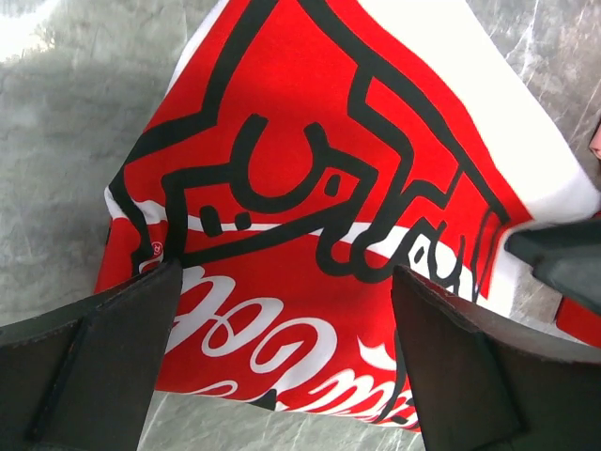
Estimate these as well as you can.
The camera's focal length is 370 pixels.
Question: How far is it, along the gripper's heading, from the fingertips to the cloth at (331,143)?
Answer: 4.1 cm

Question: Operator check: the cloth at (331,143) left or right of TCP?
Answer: right

